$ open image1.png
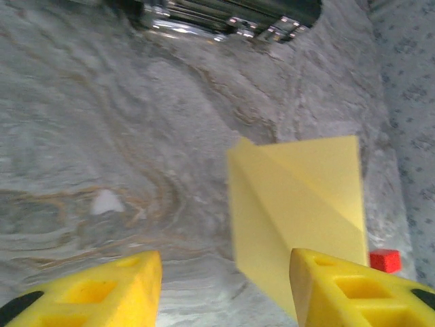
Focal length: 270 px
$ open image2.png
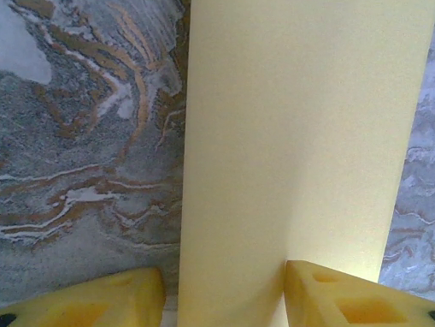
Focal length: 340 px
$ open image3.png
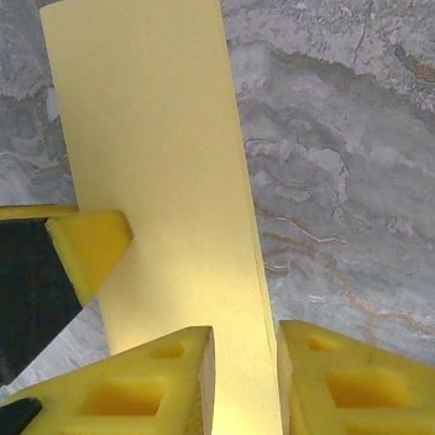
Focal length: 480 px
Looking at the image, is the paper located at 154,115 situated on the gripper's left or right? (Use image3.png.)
Left for the paper located at 154,115.

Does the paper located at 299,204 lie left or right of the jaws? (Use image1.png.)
Hmm, right.

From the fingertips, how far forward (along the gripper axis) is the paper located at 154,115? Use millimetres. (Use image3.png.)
Roughly 119 millimeters ahead of the tips.

